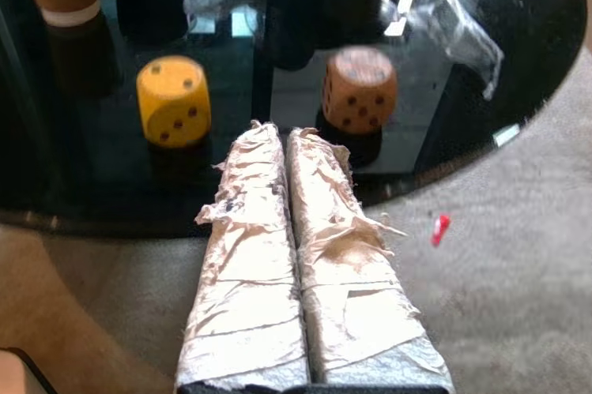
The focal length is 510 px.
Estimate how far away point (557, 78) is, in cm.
46.0
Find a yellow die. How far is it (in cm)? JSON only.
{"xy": [171, 87], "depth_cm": 36.9}
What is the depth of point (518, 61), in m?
0.477
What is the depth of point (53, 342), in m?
0.734
